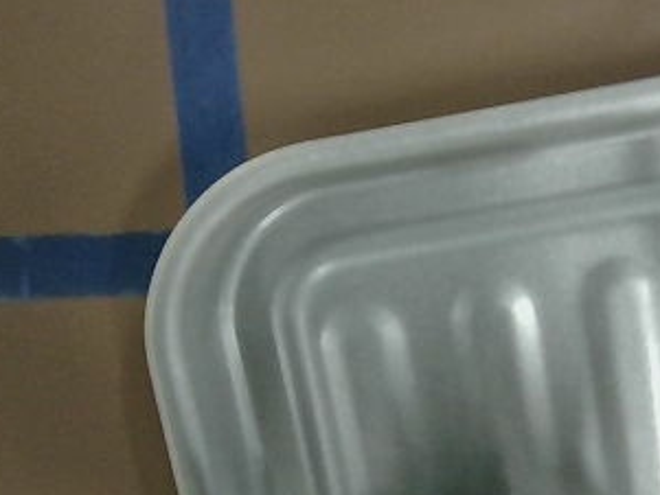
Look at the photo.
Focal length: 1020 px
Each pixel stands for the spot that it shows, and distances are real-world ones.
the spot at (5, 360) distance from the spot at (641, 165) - 10.3 cm.
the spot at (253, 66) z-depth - 15.2 cm.
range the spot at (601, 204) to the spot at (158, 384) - 7.1 cm.
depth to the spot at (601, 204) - 15.0 cm.
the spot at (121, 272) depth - 16.1 cm.
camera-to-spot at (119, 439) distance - 16.6 cm.
